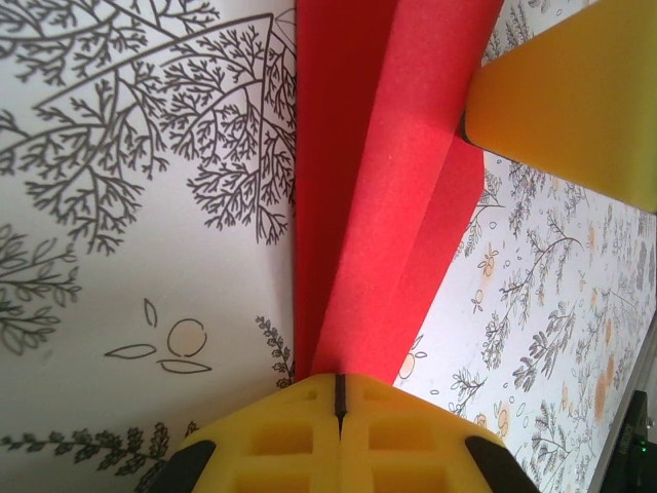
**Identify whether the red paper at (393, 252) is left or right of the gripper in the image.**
right

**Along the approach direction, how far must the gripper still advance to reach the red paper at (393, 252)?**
1.5cm

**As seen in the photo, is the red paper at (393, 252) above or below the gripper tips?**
above

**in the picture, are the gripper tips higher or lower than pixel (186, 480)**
higher

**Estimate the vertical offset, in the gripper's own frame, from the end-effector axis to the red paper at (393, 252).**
up: 3.0cm

